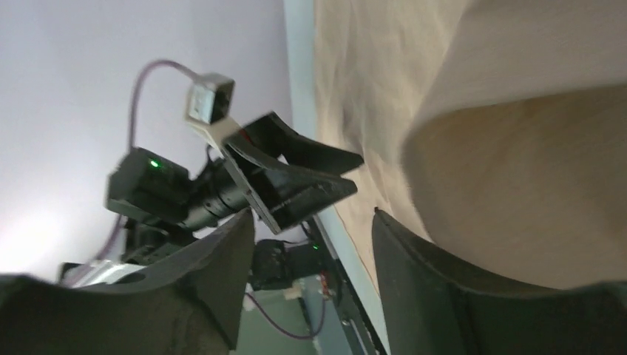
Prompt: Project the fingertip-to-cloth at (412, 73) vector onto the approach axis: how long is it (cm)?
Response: 12.1 cm

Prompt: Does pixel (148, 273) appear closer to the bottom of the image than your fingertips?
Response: yes

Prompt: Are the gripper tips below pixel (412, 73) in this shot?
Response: yes

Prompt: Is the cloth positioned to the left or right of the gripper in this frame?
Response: right

